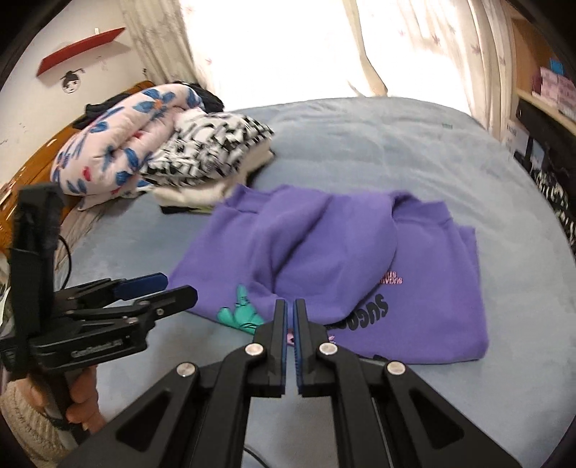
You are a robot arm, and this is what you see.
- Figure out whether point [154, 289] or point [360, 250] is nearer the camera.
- point [154, 289]
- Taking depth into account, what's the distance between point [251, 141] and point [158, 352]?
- roughly 486 mm
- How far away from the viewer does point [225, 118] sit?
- roughly 542 mm
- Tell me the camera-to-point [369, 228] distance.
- roughly 275 mm
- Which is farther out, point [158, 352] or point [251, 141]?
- point [251, 141]
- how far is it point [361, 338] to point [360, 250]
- roughly 108 mm
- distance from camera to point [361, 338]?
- roughly 240 mm
